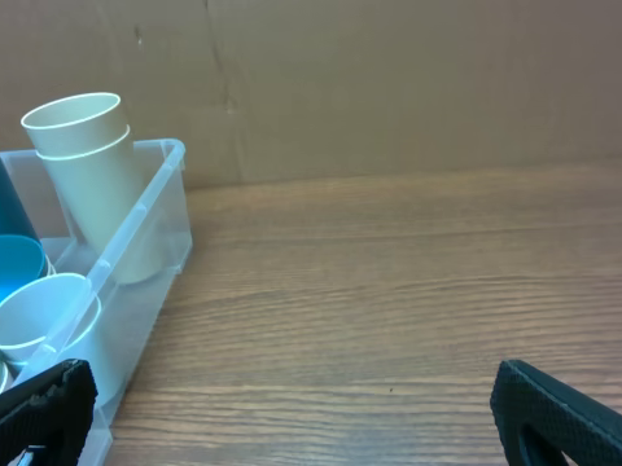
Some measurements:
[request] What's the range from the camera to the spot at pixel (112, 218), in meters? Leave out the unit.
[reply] 0.419
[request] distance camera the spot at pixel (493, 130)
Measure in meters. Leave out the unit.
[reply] 0.625
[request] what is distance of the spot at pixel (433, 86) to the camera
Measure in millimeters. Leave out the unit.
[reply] 588
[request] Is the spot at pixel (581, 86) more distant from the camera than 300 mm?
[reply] Yes
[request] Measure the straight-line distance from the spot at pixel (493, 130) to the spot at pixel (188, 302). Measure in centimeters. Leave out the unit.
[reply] 48.9
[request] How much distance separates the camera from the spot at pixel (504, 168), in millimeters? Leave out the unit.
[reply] 648
